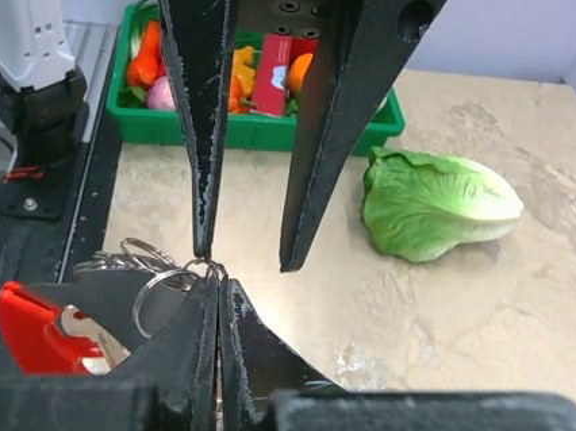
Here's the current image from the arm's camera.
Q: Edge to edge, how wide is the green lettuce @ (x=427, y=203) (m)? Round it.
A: About 0.12m.
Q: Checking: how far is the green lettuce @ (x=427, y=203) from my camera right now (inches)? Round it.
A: Roughly 23in from the viewpoint.
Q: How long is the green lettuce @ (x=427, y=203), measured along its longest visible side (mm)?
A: It measures roughly 168mm.
